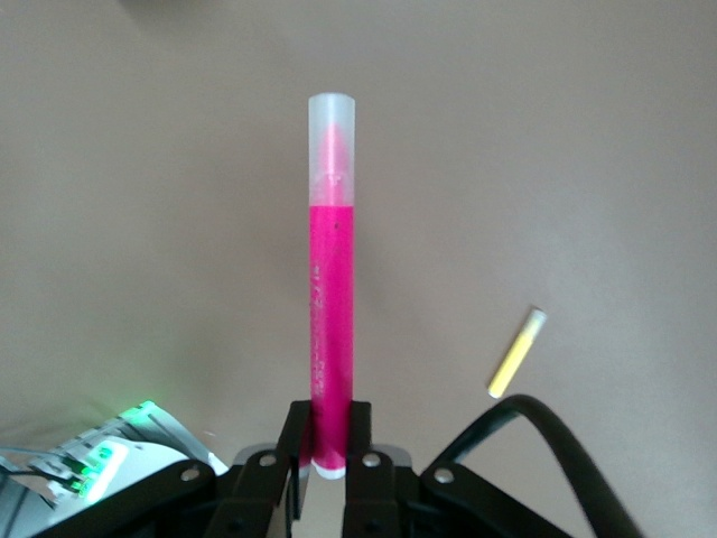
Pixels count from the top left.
Who's closer to the camera, the yellow pen at (517,354) or the magenta pen at (333,303)?
the magenta pen
I'm trying to tell which is farther from the camera, the spot at (447,49) or the spot at (230,414).
the spot at (230,414)
Would you say the spot at (221,400) is behind the spot at (169,295), depth-wise, from the camera's view? Answer yes or no.
yes
Please give distance of the spot at (221,400) from the spot at (373,497). Answer in inches. A rough figure will do.
21 inches
depth of the spot at (373,497)
Answer in inches. A rough figure will do.
4 inches
Which one is deeper in the image, the spot at (294,517) or the spot at (273,150)?
the spot at (273,150)
How much distance lies between the spot at (447,49) and the yellow pen at (517,354), point to point (inches)? A rough figure will do.
14 inches
